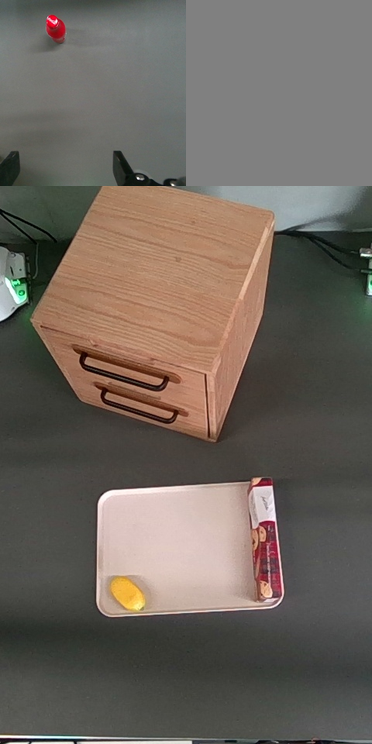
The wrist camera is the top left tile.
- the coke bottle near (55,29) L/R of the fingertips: Left.
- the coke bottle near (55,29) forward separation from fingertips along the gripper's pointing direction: 9.7in.
